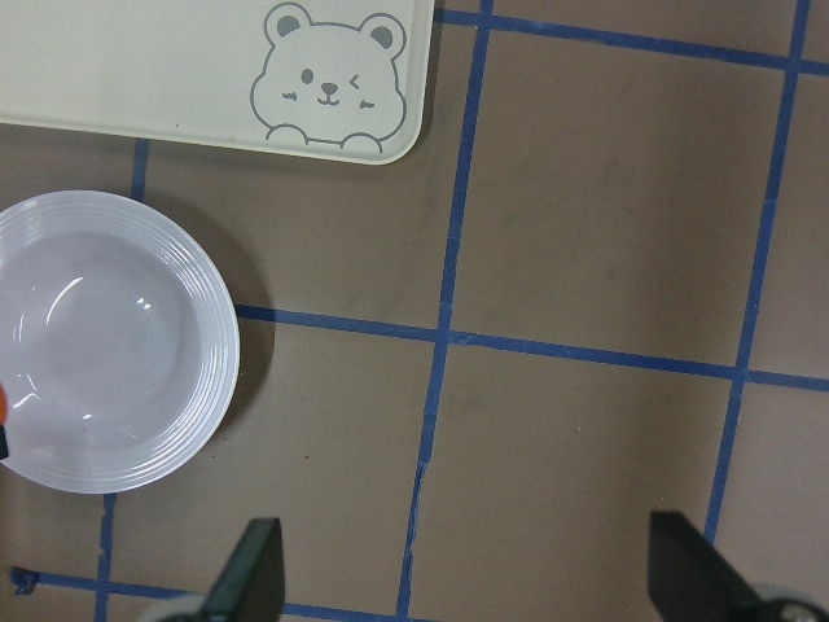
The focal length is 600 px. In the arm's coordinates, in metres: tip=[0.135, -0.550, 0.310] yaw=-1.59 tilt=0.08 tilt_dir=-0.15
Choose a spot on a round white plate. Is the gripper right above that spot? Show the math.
Round white plate: pixel (119, 329)
Spot straight below the gripper: (430, 371)
Gap right in the picture ≈ -0.238 m
Gap up in the picture ≈ 0.038 m
Picture right, in the arm's axes = (cos(yaw), sin(yaw)) = (cos(-1.59), sin(-1.59)) = (-0.019, -1.000)
Picture up, in the arm's axes = (-sin(yaw), cos(yaw)) = (1.000, -0.019)
Move = gap right × picture right + gap up × picture up = -0.238 × (-0.019, -1.000) + 0.038 × (1.000, -0.019) = (0.043, 0.237) m
Target = tip + move = (0.135, -0.550) + (0.043, 0.237) = (0.178, -0.313) m
Distance to move = √(0.043² + 0.237²) = 0.241 m
Lined up (within 0.02 m)? 0.241 ≥ 0.02, so no
